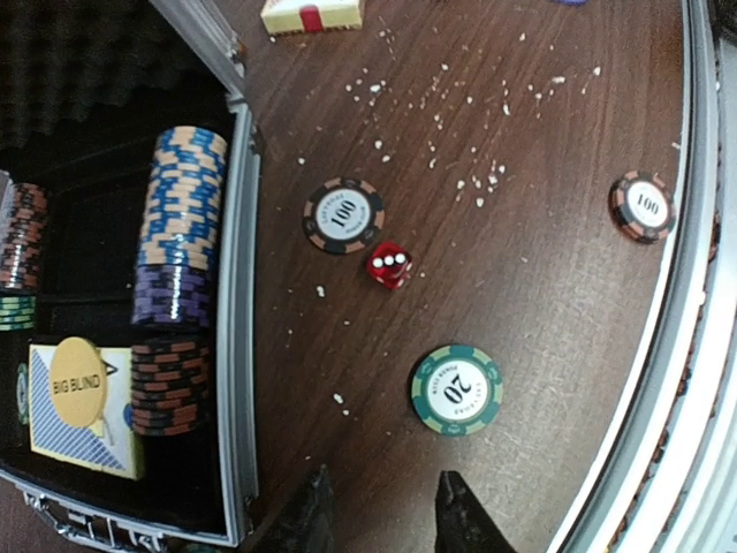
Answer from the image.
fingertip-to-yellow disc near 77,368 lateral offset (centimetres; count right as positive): -16
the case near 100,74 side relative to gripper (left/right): left
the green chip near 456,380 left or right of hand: right
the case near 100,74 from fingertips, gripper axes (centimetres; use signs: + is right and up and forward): -14, 13, 10
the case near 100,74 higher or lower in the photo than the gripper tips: higher
